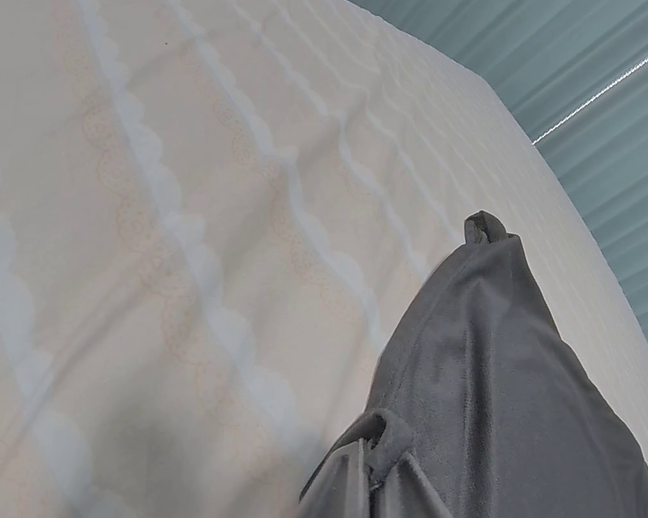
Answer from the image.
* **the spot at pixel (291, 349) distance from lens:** 15.0 centimeters
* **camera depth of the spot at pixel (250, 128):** 20.8 centimeters
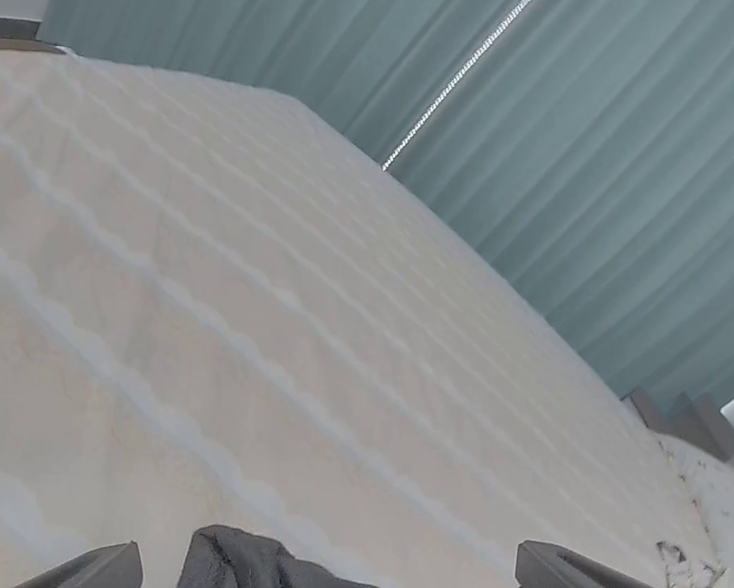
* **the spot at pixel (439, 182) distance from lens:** 138.9 centimeters
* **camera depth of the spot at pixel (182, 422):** 17.9 centimeters
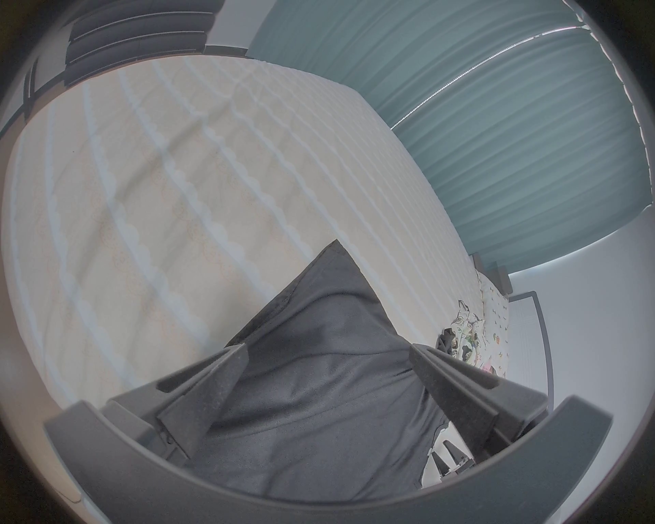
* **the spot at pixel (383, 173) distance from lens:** 49.4 centimeters
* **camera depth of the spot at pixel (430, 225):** 62.7 centimeters
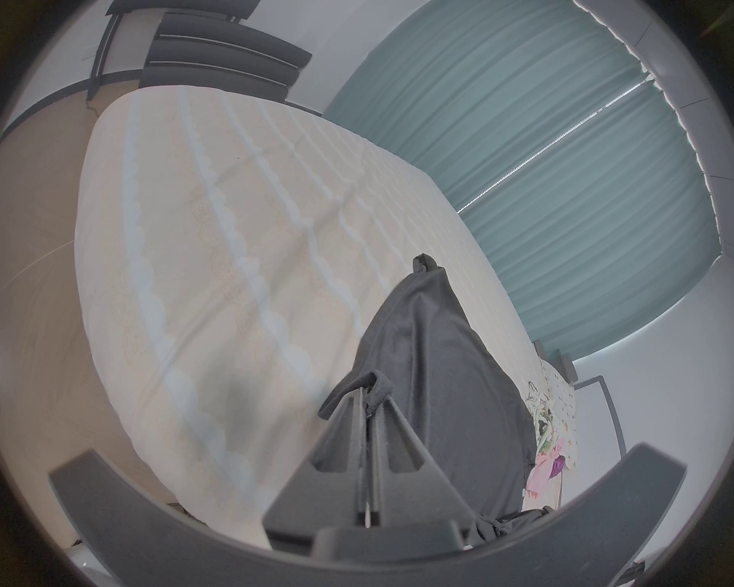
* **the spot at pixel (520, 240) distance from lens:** 123.1 centimeters
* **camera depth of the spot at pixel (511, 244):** 128.0 centimeters
